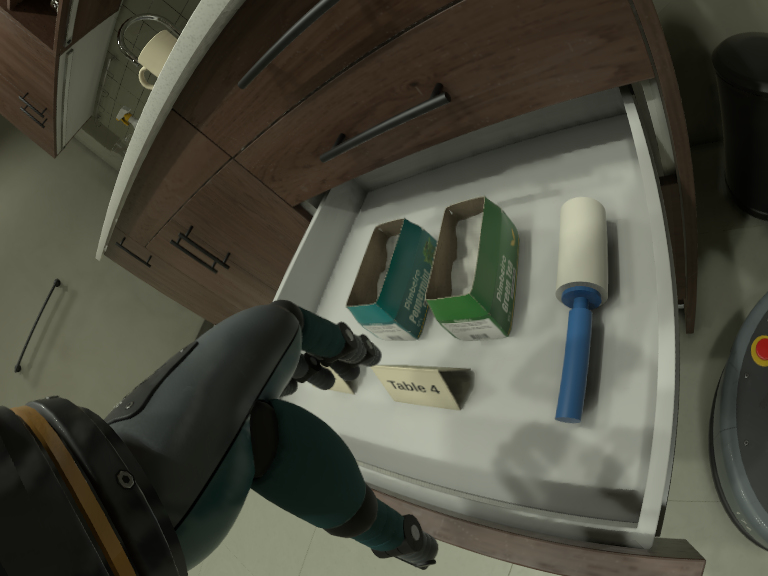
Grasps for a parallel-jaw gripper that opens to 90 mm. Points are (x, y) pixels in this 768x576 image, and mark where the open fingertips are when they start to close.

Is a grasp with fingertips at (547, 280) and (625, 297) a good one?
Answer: Yes

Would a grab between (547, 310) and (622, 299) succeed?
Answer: Yes

